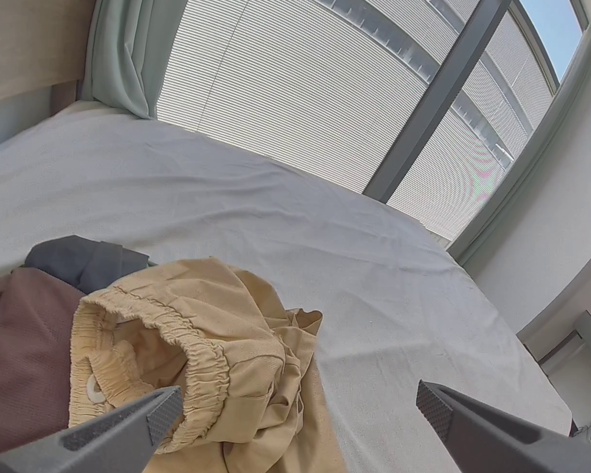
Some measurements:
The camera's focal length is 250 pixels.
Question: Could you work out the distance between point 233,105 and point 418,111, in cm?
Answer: roughly 103.3 cm

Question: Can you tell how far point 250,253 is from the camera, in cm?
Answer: Looks like 46.7 cm.

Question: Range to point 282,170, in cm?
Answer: It's about 104.7 cm away.

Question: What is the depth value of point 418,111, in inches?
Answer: Roughly 51.6 in.

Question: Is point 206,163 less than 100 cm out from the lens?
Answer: Yes

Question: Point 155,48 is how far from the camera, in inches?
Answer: Its depth is about 28.9 in.

